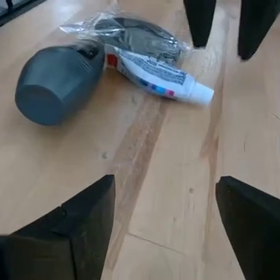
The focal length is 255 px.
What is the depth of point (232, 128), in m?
0.217
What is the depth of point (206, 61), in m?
0.285
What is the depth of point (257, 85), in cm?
27.4
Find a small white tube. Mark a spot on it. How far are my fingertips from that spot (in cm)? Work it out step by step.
Where the fingertips would meet: at (165, 185), depth ~ 10.9 cm
Small white tube: at (158, 75), depth ~ 21.2 cm
Ahead = object depth - fingertip depth = 21.2 - 10.9 = 10.3 cm
Right of the fingertips ~ 0.4 cm
Down from the fingertips ~ -7.4 cm
Distance = sqrt(ahead**2 + right**2 + down**2) = sqrt(10.3**2 + 0.4**2 + (-7.4)**2) = 12.7 cm
